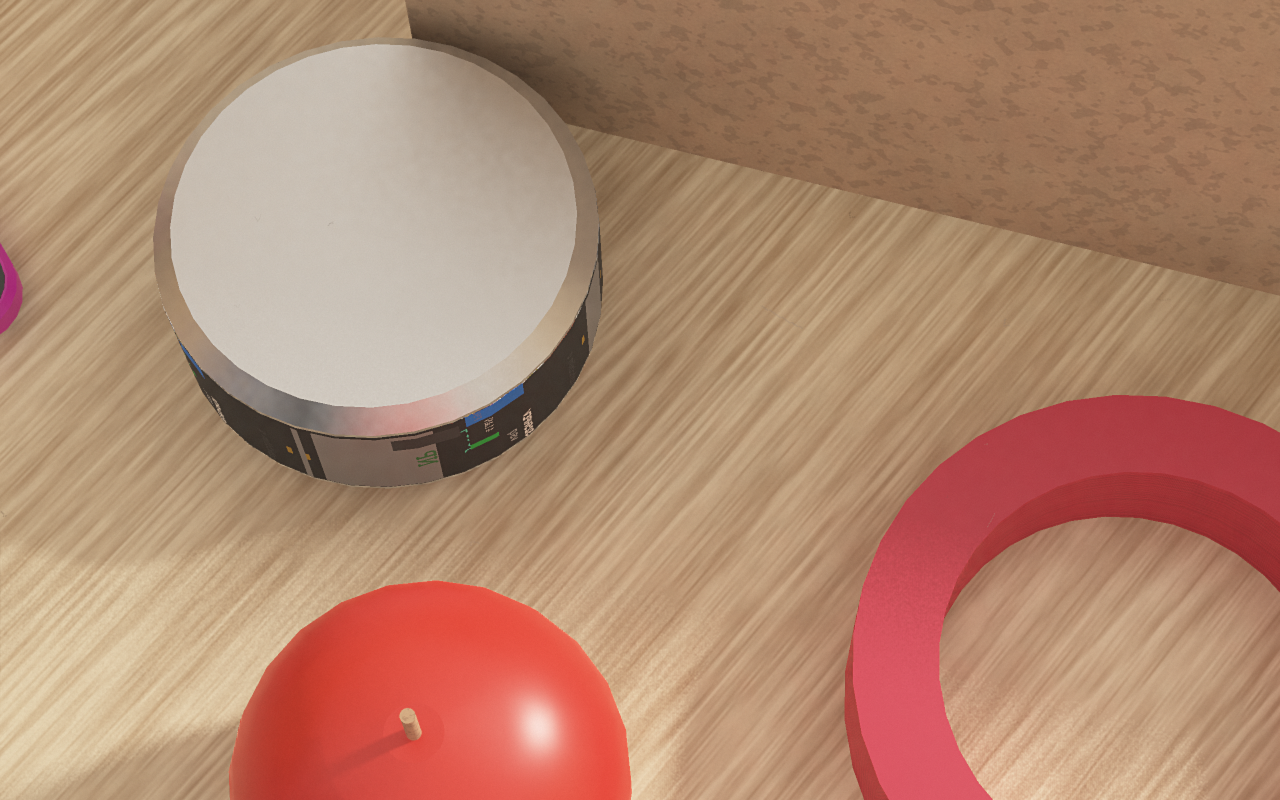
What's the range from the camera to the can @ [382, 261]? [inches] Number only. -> 18.1
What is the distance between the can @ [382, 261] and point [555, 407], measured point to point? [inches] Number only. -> 1.8
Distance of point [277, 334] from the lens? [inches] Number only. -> 17.9
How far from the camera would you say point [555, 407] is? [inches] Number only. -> 18.9
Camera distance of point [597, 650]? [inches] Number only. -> 18.4
